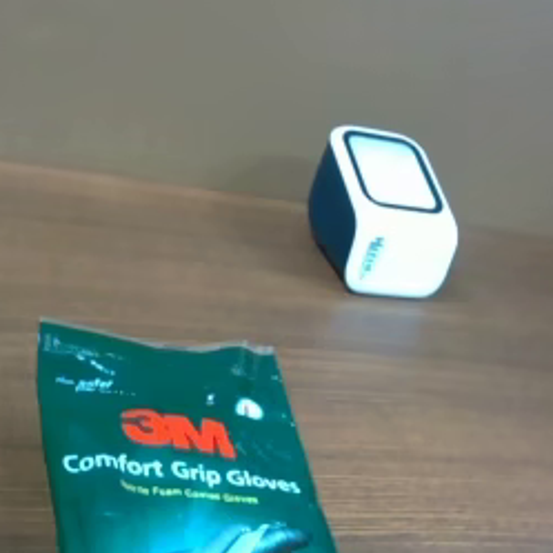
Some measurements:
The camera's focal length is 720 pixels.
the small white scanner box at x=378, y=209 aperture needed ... 11 cm
